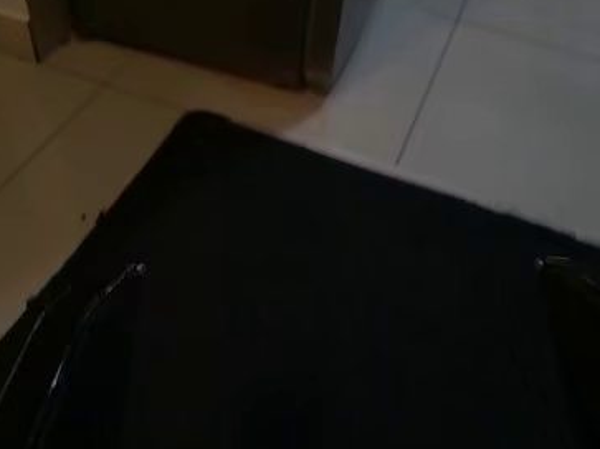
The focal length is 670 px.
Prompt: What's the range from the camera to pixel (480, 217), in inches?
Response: 41.1 in.

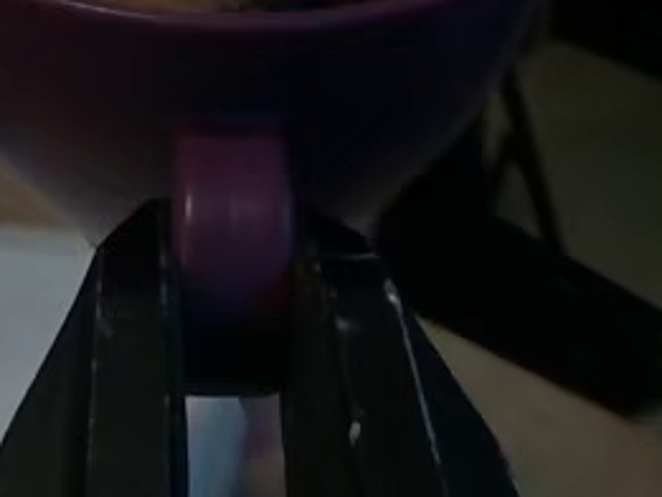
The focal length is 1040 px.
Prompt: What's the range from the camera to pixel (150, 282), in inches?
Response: 3.4 in.

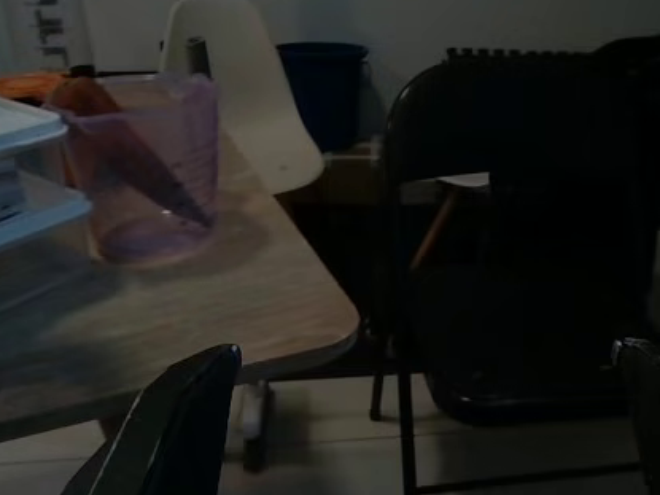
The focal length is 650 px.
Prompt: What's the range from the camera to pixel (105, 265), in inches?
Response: 16.8 in.

